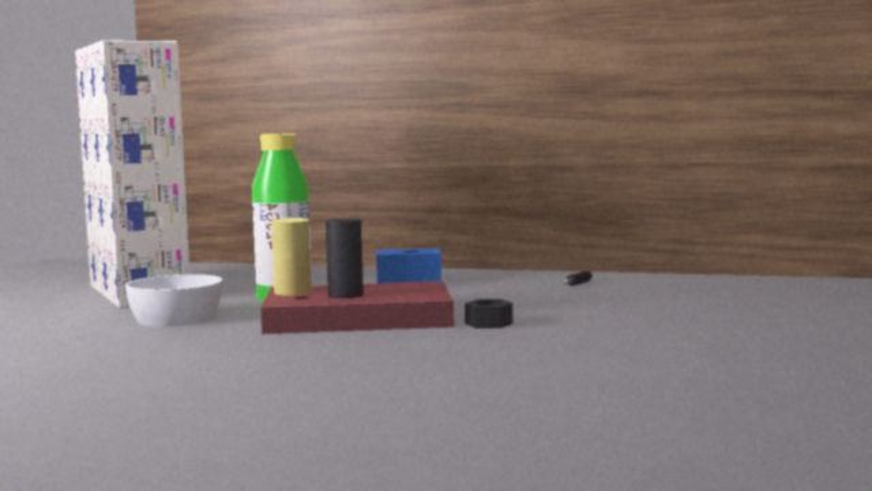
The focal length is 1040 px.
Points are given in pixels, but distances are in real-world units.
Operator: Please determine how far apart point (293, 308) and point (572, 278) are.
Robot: about 11.7 inches
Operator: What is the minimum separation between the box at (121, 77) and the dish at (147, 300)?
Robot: about 1.6 inches
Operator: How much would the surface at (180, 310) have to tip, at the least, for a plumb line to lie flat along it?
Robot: about 17°
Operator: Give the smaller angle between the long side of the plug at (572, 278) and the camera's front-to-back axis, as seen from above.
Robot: about 39°
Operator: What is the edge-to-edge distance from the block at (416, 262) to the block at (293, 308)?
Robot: about 3.8 inches
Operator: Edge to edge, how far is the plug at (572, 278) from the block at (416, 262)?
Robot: about 4.4 inches
